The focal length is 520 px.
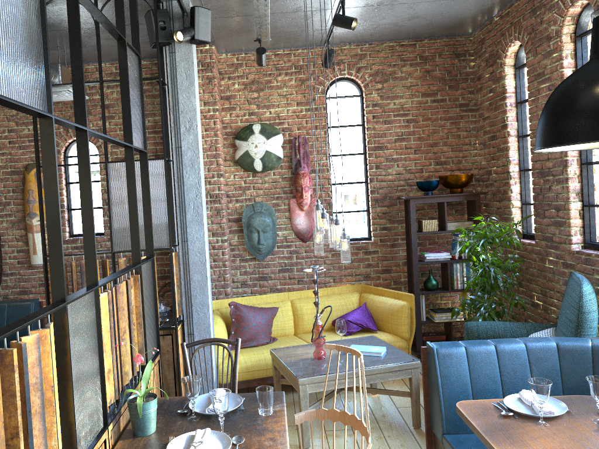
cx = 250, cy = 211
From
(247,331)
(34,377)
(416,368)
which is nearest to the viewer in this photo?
(34,377)

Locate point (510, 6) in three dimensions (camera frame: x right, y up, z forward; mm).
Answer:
(2282, 1801, 4526)

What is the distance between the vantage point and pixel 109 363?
231 centimetres

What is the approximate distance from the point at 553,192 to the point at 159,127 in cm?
375

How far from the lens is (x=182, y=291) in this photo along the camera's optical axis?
406 centimetres

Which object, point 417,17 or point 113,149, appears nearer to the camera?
point 417,17

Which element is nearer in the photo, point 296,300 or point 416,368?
point 416,368

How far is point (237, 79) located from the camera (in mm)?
5506

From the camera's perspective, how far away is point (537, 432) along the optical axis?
2.23 metres

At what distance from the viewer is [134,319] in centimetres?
274

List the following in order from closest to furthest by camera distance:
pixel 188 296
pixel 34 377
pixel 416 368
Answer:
pixel 34 377, pixel 416 368, pixel 188 296

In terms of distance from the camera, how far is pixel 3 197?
5639mm

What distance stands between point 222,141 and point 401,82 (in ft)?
6.54

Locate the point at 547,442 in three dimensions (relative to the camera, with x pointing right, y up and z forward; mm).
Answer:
(1234, -963, 2141)

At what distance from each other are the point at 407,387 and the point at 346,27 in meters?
3.08

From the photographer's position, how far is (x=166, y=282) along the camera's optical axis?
18.4ft

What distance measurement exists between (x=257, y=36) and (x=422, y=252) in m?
2.81

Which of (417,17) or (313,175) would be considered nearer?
(417,17)

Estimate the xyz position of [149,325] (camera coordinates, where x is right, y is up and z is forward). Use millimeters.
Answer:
(-600, -683, 3067)

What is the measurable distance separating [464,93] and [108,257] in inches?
164

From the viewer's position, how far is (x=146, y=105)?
219 inches

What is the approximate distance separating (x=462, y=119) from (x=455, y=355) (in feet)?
10.6

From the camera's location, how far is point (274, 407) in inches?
99.3
